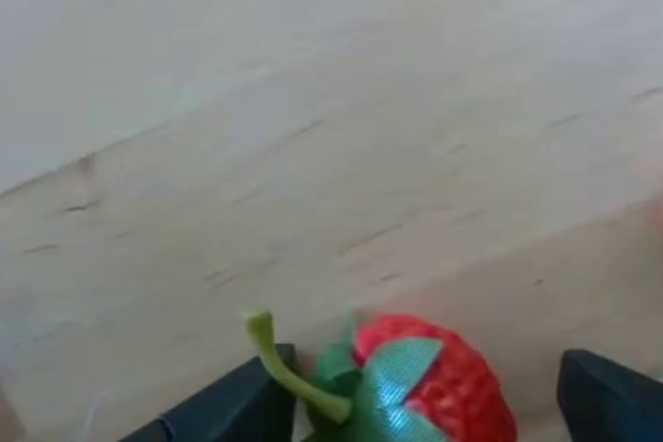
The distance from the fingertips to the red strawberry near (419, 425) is 2.6 centimeters.
